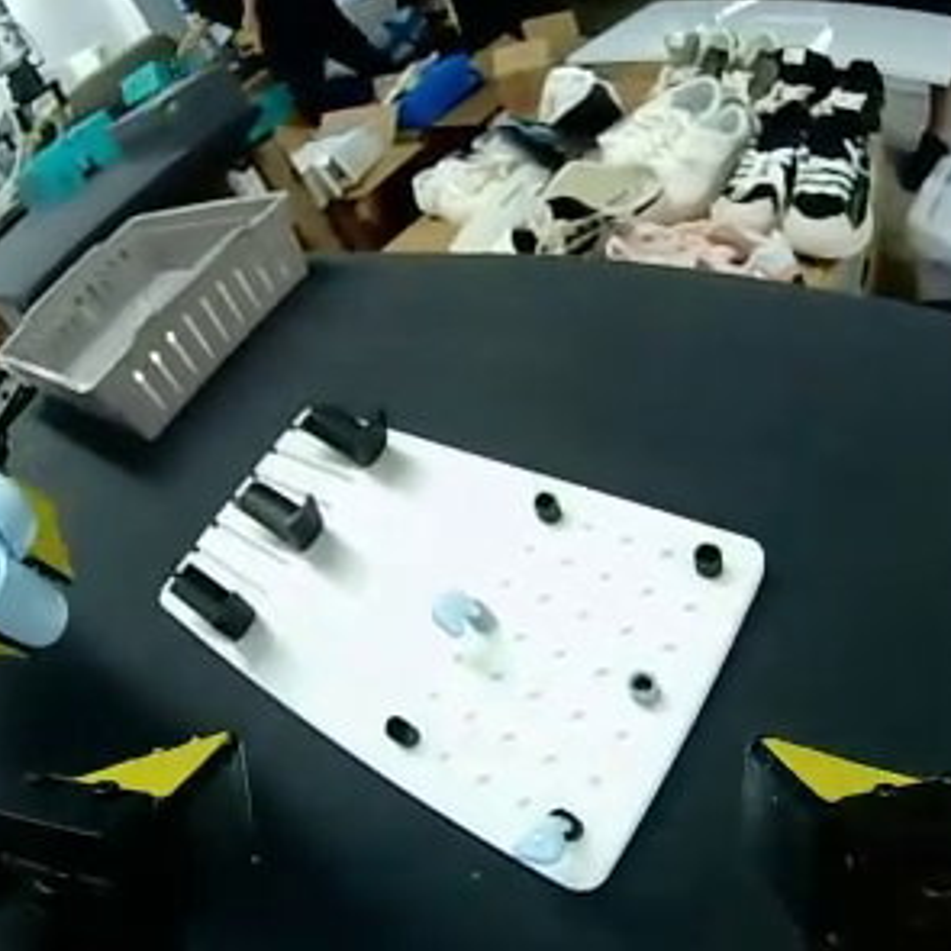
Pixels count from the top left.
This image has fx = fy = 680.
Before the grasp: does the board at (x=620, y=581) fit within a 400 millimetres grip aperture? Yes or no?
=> yes
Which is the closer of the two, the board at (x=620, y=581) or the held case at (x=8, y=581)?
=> held case
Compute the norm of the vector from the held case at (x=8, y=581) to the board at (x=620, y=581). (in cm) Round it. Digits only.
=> 23
